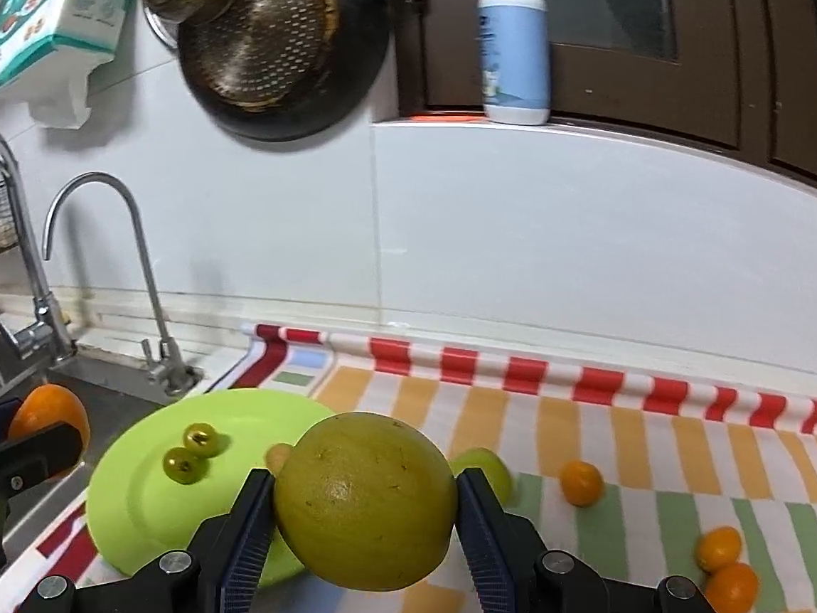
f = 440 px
### If the smaller orange located at x=581, y=485 tows the large yellow fruit located at x=365, y=500 behind it, which way is the pair heading in the image, left or right?
A. left B. right
B. right

### If image x increased to the left instead, would the x of the large yellow fruit located at x=365, y=500 minus the x of the smaller orange located at x=581, y=485 be positive or negative?
A. negative B. positive
B. positive

